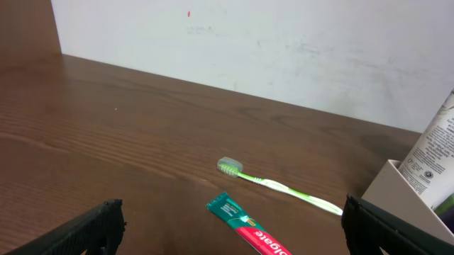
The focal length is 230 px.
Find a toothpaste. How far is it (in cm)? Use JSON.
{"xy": [223, 206], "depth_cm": 29.0}
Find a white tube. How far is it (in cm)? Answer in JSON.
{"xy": [426, 168], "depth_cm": 24.3}
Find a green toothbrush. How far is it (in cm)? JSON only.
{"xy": [229, 166], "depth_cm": 35.4}
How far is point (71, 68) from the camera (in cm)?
58.3
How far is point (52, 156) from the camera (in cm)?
32.5
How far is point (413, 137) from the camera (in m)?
0.573
